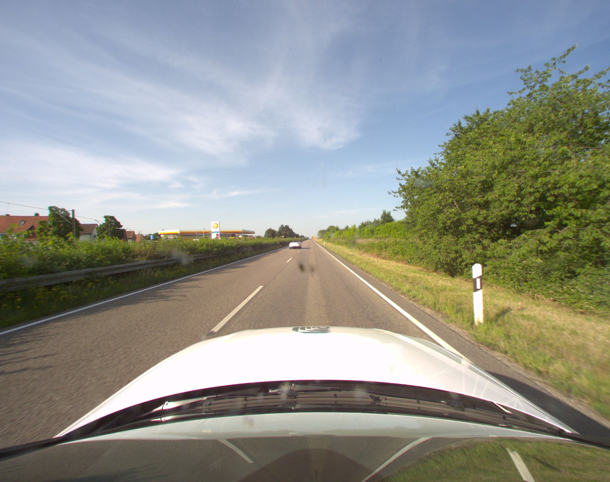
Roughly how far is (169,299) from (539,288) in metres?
10.5

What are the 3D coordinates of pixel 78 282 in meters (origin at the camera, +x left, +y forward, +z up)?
(6.16, 6.41, -1.12)

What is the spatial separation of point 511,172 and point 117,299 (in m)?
12.7

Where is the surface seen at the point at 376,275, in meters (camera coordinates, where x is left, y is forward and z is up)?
(-2.92, 9.45, -1.40)

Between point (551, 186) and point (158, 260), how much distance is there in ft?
44.6

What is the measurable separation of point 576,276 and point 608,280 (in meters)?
0.83

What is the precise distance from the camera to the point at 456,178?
9.92 m

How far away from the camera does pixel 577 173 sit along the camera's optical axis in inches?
220

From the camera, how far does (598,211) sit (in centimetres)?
560

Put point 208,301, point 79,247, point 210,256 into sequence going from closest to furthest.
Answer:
point 208,301, point 79,247, point 210,256

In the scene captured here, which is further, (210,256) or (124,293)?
(210,256)

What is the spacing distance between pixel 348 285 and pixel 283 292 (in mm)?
2240

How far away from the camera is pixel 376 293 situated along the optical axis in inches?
253

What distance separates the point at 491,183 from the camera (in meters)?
12.9

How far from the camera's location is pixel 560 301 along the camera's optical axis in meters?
6.17

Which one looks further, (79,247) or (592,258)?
(79,247)

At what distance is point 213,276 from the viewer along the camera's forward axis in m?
9.99

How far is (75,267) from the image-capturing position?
6396 mm

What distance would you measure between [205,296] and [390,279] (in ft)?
19.8

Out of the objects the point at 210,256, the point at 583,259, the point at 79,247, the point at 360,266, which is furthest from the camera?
the point at 210,256

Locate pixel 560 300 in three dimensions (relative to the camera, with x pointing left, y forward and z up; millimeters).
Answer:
(-6853, 6175, -1581)

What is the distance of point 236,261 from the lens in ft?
57.7

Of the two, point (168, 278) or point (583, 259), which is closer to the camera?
point (583, 259)
